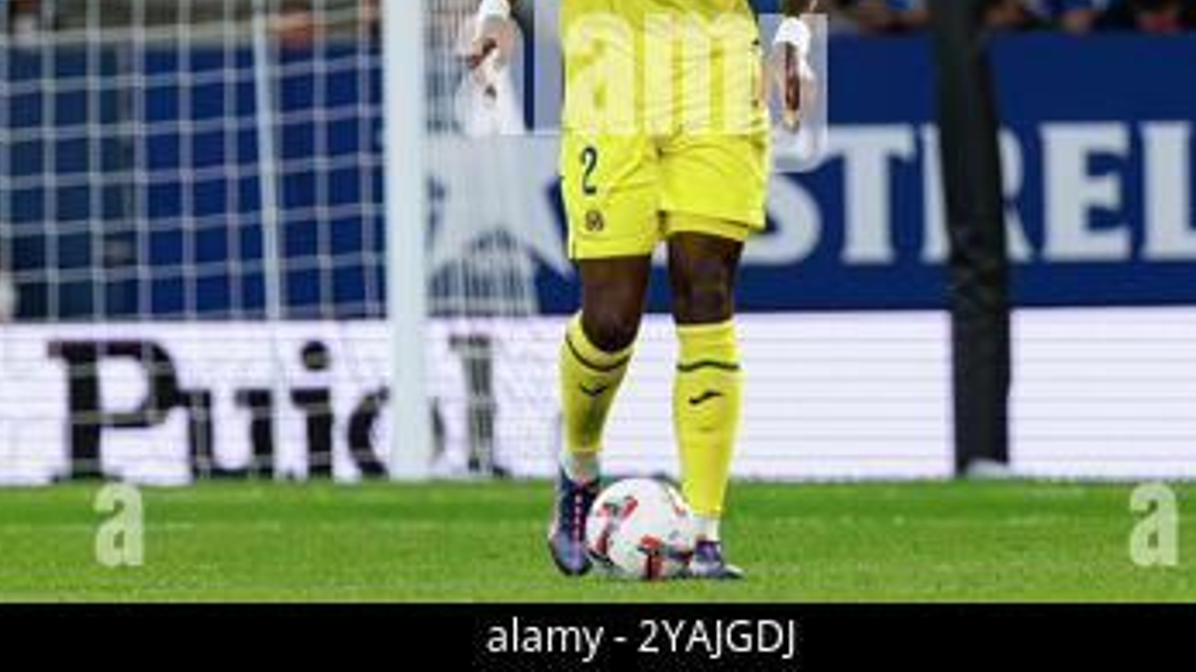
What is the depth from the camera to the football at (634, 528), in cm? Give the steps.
Opposite edges: (585, 528), (696, 528)
Real size across the line of sight ~ 25.0 cm
Size in the image = 696 - 585 = 111 px
Focal length ~ 4230 px
Distance = focal length * real size / size in the image = 4230 * 25.0 / 111 = 952.7 cm
